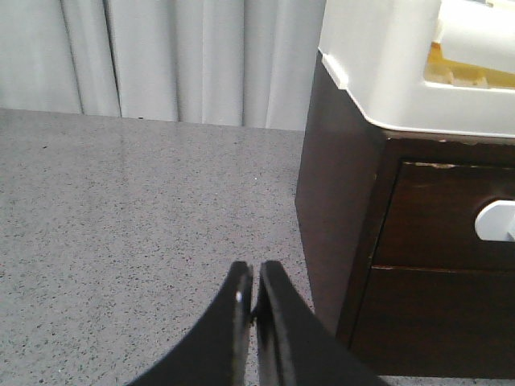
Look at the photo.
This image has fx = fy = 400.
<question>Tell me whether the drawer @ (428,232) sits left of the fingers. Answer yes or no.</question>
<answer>No</answer>
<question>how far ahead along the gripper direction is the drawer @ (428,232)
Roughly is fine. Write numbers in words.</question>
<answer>Thirteen centimetres</answer>
